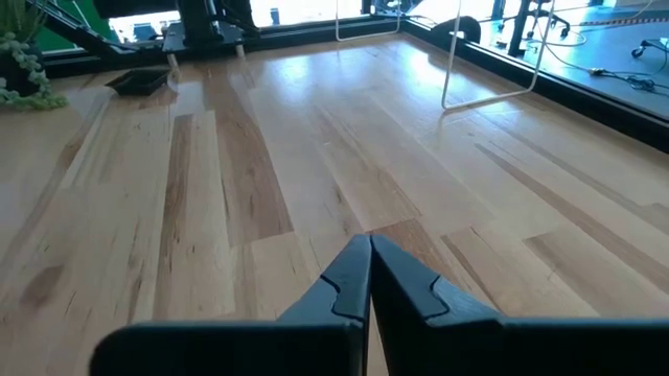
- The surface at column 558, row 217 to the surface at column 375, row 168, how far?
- Somewhere around 14 cm.
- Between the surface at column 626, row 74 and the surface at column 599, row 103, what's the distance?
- I'd say 308 cm.
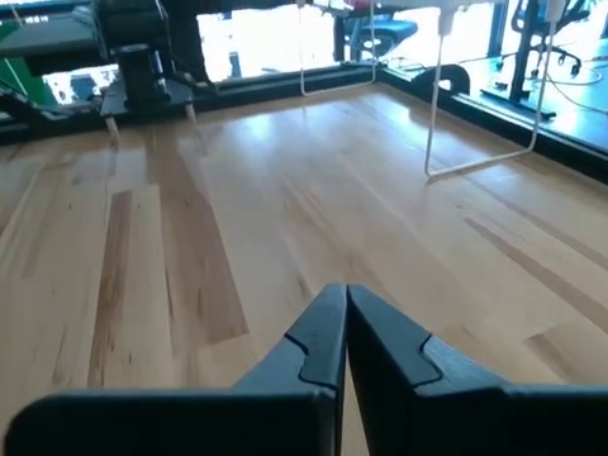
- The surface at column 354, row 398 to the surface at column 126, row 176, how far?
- Somewhere around 35 cm.
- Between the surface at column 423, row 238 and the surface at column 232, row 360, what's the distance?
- I'd say 16 cm.
